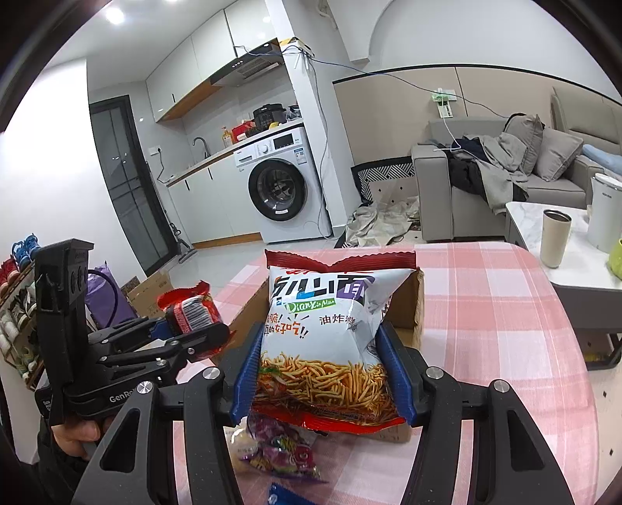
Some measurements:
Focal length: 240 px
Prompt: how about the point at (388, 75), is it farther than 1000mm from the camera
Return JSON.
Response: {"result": true}

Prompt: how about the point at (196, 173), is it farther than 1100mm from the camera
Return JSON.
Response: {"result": true}

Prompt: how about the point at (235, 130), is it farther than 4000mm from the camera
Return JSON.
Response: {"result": false}

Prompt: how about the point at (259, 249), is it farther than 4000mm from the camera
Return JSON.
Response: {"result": false}

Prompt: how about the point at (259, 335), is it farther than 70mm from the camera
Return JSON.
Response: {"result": true}

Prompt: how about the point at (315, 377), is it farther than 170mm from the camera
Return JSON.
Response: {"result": false}

